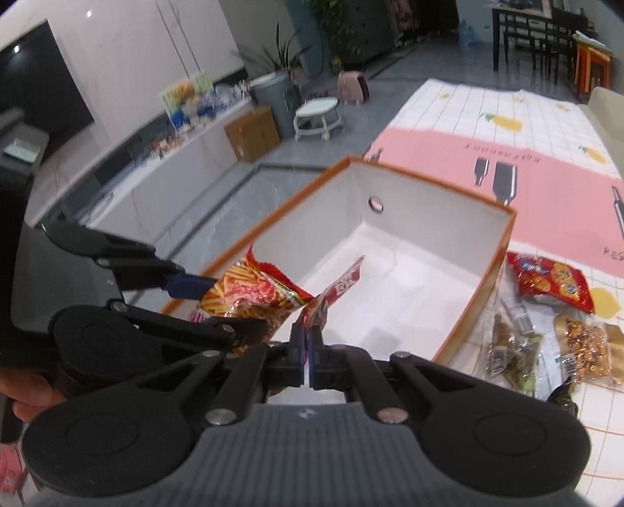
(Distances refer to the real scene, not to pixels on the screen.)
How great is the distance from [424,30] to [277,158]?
4.702 m

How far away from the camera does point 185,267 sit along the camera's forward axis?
115.6cm

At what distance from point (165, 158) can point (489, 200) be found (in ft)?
4.898

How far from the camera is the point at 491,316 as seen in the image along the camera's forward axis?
0.276 m

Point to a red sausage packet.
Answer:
[343, 285]

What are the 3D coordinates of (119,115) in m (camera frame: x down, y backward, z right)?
(-0.804, -1.191, -1.021)

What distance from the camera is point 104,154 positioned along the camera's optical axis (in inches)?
47.80

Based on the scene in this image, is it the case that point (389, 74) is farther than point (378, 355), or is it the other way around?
point (389, 74)

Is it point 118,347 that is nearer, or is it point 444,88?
point 118,347

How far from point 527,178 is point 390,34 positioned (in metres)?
3.855

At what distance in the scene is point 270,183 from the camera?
1.388 m

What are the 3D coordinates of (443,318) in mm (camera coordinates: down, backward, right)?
(60, -294, 150)

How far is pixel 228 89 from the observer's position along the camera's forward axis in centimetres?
162.4

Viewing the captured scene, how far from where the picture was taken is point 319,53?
238.1cm

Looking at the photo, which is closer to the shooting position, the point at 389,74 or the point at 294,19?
the point at 294,19

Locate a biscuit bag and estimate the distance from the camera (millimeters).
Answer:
(554, 281), 240 millimeters

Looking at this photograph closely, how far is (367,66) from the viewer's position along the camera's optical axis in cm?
267.4

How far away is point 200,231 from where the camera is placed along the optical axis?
51.03 inches

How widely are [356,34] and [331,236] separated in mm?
2969
